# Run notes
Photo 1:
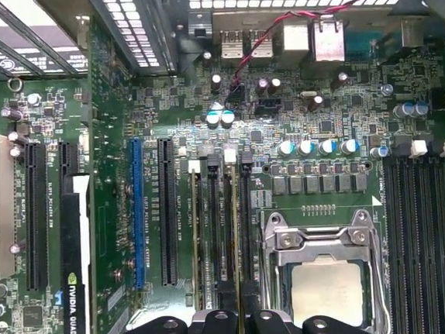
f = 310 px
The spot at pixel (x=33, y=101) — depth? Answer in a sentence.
The distance from the camera to the spot at pixel (x=33, y=101) is 19.5 cm.
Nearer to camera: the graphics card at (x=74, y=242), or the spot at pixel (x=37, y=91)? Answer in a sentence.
In the depth comparison of the graphics card at (x=74, y=242) and the spot at pixel (x=37, y=91), the closer one is the graphics card at (x=74, y=242).
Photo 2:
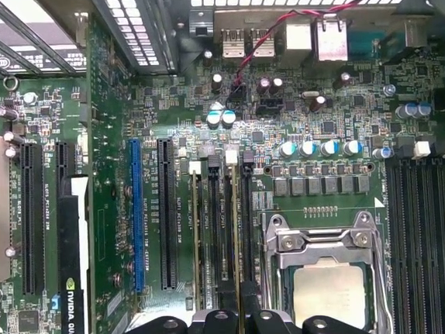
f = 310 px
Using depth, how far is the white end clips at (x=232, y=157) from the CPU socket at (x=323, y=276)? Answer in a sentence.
Between the white end clips at (x=232, y=157) and the CPU socket at (x=323, y=276), the distance is 9.2 cm.
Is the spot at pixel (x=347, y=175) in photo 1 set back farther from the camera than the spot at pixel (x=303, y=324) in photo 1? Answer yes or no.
Yes.
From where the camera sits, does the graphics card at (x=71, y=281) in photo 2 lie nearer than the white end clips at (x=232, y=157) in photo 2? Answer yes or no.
Yes.
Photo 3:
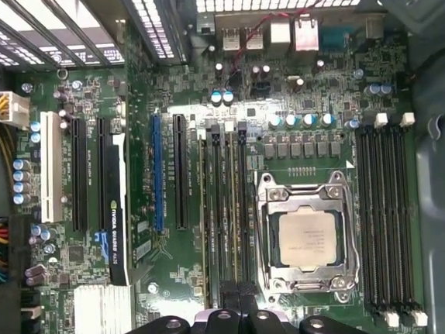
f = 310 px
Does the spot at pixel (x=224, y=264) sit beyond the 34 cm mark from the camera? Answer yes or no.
No.
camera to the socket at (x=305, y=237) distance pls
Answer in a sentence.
The camera sees the socket at (x=305, y=237) at a depth of 23.4 cm.
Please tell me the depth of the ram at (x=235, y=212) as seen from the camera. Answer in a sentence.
The distance between the lens and the ram at (x=235, y=212) is 24.2 cm.
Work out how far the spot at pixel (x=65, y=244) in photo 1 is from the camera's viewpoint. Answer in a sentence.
The camera sees the spot at pixel (x=65, y=244) in photo 1 at a depth of 12.3 cm.
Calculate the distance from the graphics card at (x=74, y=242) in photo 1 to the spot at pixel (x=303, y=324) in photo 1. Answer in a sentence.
Going straight from the graphics card at (x=74, y=242) in photo 1 to the spot at pixel (x=303, y=324) in photo 1 covers 9.4 cm.
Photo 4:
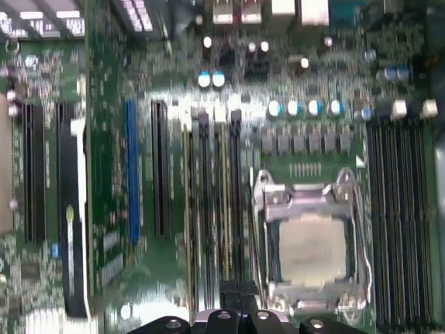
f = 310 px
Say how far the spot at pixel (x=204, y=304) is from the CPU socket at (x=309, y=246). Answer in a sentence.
The spot at pixel (x=204, y=304) and the CPU socket at (x=309, y=246) are 7.8 cm apart.
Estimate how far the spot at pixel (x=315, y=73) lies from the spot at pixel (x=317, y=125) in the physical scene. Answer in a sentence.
The distance of the spot at pixel (x=317, y=125) from the spot at pixel (x=315, y=73) is about 3.6 cm.
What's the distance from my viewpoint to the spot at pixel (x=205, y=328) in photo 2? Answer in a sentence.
Relative to the camera, the spot at pixel (x=205, y=328) in photo 2 sits at a depth of 10.7 cm.
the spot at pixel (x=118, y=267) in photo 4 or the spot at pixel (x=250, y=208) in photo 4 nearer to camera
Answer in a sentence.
Depth-wise, of the spot at pixel (x=118, y=267) in photo 4 and the spot at pixel (x=250, y=208) in photo 4, the nearer is the spot at pixel (x=118, y=267) in photo 4.
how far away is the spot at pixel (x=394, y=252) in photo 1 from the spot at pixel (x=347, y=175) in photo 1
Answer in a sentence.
Measured point to point, the spot at pixel (x=347, y=175) in photo 1 and the spot at pixel (x=394, y=252) in photo 1 are 5.7 cm apart.
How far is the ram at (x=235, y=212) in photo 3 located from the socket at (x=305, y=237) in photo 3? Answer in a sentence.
A string stretched from the ram at (x=235, y=212) in photo 3 to the socket at (x=305, y=237) in photo 3 would measure 5.7 cm.
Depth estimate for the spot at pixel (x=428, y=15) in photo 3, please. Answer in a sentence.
The depth of the spot at pixel (x=428, y=15) in photo 3 is 18.8 cm.
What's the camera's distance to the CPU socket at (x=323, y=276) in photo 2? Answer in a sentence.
The camera depth at the CPU socket at (x=323, y=276) in photo 2 is 18.5 cm.
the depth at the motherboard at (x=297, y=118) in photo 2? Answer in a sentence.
The estimated depth of the motherboard at (x=297, y=118) in photo 2 from the camera is 19.8 cm.
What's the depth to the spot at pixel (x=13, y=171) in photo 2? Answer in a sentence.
The spot at pixel (x=13, y=171) in photo 2 appears at a camera distance of 18.7 cm.
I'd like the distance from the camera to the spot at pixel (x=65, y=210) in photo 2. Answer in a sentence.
Seen from the camera, the spot at pixel (x=65, y=210) in photo 2 lies at a depth of 12.1 cm.
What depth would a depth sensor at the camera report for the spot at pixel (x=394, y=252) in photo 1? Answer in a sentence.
The camera sees the spot at pixel (x=394, y=252) in photo 1 at a depth of 19.1 cm.
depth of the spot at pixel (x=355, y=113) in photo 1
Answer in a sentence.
The spot at pixel (x=355, y=113) in photo 1 lies at roughly 20.3 cm from the camera.
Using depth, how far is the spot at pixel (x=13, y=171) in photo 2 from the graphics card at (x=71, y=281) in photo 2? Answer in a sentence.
The straight-line distance between the spot at pixel (x=13, y=171) in photo 2 and the graphics card at (x=71, y=281) in photo 2 is 10.8 cm.
